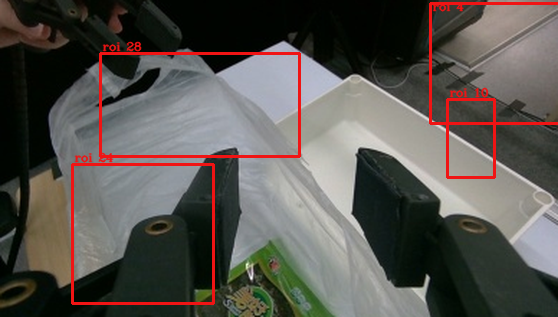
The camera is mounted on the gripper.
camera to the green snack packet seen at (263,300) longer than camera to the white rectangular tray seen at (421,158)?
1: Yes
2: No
2
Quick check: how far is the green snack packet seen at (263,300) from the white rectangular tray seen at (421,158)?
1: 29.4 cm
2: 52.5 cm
1
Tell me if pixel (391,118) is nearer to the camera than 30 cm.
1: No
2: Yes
1
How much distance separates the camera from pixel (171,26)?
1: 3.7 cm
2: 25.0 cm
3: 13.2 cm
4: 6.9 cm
2
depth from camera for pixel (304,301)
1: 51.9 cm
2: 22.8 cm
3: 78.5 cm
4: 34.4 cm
4
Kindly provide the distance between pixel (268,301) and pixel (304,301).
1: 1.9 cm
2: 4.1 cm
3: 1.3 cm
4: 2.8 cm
2
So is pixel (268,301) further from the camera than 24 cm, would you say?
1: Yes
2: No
1
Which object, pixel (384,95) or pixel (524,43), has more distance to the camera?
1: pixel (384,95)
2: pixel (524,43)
2
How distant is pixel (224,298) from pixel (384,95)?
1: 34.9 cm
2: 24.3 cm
1
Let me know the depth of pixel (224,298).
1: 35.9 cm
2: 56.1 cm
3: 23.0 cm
1
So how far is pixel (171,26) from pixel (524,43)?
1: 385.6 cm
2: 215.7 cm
2
